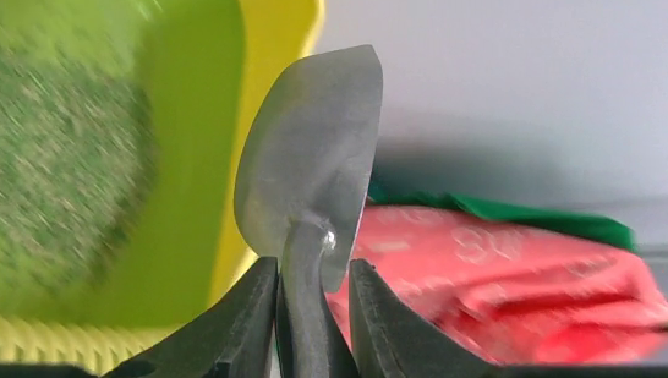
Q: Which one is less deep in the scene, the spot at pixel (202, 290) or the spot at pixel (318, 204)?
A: The spot at pixel (318, 204), by the look of it.
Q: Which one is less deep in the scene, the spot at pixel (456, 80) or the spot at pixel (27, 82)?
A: The spot at pixel (27, 82), by the look of it.
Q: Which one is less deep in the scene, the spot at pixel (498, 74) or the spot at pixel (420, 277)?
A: The spot at pixel (498, 74), by the look of it.
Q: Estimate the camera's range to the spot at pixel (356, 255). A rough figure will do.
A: Depth: 580 mm.
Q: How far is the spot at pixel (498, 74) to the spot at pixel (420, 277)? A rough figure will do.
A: Estimated: 229 mm.
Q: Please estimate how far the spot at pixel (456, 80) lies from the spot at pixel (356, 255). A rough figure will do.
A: Around 212 mm.
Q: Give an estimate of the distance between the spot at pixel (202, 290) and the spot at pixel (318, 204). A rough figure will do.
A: Approximately 224 mm.
